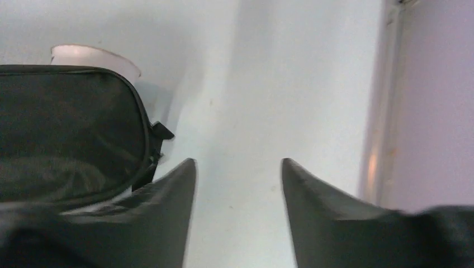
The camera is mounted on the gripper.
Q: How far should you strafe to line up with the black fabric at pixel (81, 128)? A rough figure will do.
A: left: 4 inches
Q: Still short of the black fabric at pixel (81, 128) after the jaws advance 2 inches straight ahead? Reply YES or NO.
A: NO
